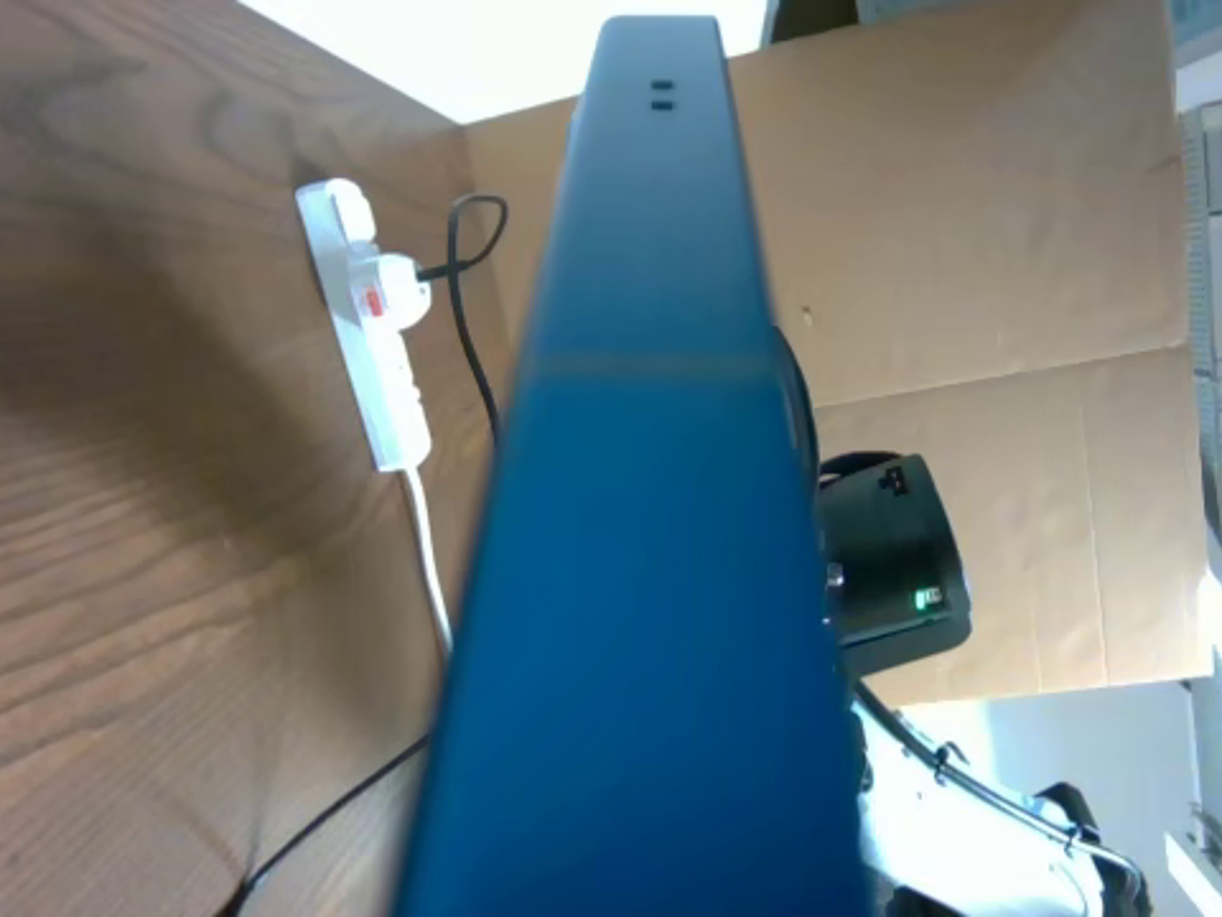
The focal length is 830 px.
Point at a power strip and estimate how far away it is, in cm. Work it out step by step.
Pixel: (372, 291)
Edge pixels: (341, 180), (427, 455)
Size in pixels = √((427 − 341)² + (455 − 180)²) = 288 px
Actual size ≈ 20.2 cm
Distance from the camera = focal length × actual size / size in pixels = 830 × 20.2 / 288 = 58.2 cm
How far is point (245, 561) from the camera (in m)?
0.432
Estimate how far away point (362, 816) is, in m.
0.502
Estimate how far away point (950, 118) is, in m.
0.875
